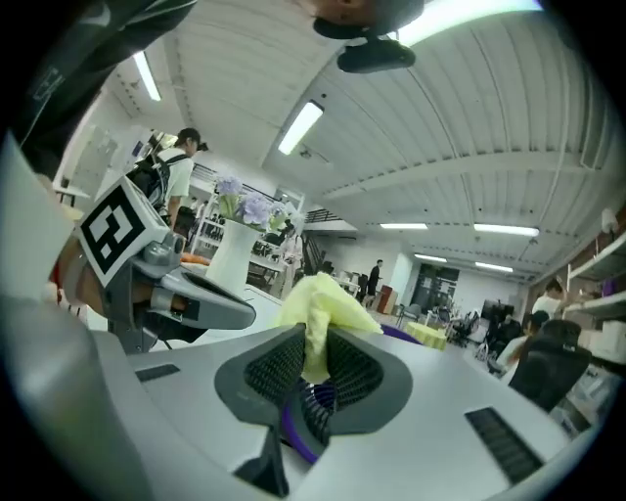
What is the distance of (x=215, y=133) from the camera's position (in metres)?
2.509

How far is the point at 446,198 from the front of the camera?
2180 millimetres

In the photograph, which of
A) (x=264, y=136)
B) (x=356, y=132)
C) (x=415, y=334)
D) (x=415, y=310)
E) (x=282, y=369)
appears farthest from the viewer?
(x=415, y=310)

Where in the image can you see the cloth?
(318, 313)

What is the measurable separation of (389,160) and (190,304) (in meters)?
2.859

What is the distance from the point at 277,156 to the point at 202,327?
3746mm

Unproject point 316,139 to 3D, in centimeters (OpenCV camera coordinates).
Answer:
(1.3, -194.1, 220.1)

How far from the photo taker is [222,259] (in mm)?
259

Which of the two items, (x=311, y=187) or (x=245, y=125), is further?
(x=311, y=187)

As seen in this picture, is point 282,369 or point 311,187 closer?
point 282,369

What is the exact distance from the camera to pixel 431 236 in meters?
3.765

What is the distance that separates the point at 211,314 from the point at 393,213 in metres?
4.325

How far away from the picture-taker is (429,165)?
67.18 inches

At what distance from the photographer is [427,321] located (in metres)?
2.791

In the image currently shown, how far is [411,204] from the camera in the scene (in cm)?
291.7

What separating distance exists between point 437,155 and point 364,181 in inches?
60.65

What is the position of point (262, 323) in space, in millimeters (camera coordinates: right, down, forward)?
(-156, 212, 396)

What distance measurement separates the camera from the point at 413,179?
1.987m
